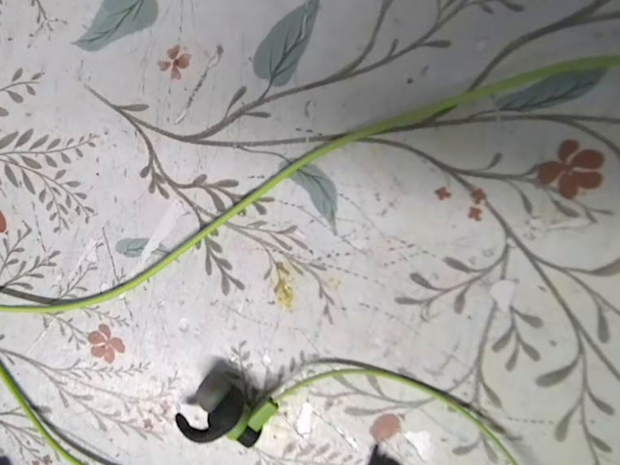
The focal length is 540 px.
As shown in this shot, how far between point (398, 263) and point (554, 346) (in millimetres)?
49

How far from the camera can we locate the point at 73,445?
0.673 ft

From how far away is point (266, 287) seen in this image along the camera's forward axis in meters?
0.19

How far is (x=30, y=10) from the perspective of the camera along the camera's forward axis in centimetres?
17.9

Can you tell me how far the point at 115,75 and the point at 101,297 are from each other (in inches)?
3.00

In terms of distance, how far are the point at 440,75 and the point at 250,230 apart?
74 millimetres

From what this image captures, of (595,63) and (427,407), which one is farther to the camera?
(427,407)

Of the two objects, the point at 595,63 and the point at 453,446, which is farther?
the point at 453,446

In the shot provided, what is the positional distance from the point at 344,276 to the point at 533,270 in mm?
54

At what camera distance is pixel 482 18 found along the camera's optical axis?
0.17 meters

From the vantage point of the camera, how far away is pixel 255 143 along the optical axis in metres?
0.18

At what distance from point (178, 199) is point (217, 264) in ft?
0.08

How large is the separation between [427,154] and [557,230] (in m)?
0.04

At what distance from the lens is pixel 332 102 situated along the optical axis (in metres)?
0.18

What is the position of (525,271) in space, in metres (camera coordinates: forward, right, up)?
(0.180, 0.061, -0.010)

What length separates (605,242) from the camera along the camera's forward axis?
177 millimetres

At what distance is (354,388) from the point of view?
191 millimetres

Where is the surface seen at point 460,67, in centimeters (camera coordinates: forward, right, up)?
(17.2, 4.3, 4.7)

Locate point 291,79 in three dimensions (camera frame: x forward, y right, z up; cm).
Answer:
(17.6, -0.7, 4.7)

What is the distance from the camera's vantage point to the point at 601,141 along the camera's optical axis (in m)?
0.17
